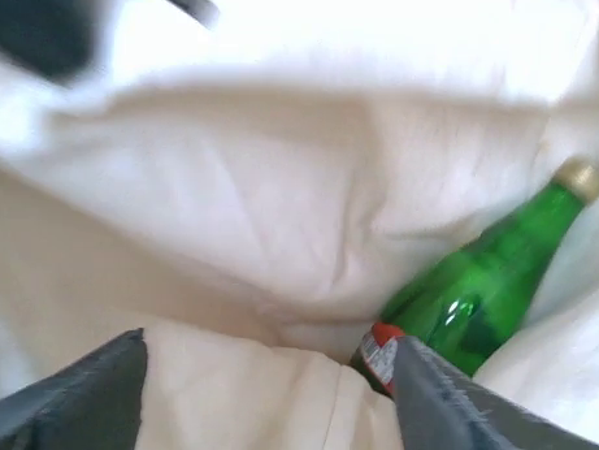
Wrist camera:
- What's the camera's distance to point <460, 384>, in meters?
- about 0.106m
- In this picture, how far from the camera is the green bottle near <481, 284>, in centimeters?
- about 35.6cm
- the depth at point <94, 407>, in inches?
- about 4.2in
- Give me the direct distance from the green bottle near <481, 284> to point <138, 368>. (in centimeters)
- about 27.0cm
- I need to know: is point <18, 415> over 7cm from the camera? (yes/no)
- yes
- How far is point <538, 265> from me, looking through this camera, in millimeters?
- about 354mm
